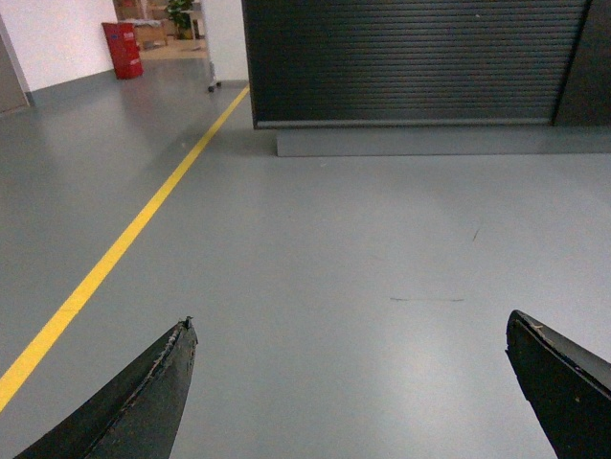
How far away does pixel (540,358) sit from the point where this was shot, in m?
0.083
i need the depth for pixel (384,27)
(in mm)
1513
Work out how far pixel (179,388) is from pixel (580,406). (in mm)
86
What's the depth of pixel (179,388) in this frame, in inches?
3.5
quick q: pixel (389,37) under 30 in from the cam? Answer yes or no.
no
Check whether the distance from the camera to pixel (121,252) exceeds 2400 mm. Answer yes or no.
no
